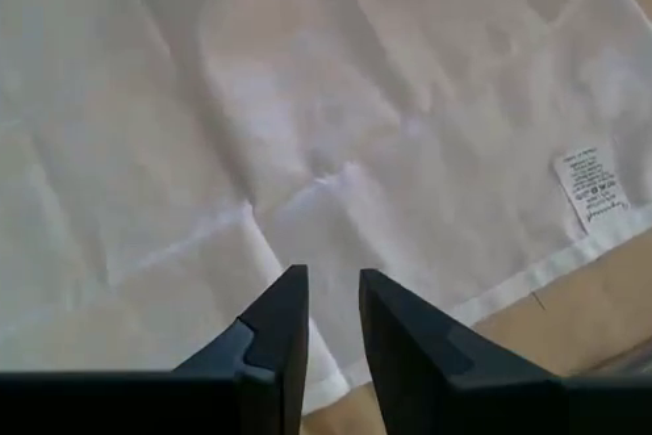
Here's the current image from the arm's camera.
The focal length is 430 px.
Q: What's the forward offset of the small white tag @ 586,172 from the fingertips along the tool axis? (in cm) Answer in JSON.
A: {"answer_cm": 13.1}
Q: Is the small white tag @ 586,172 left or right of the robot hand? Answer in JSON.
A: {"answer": "right"}
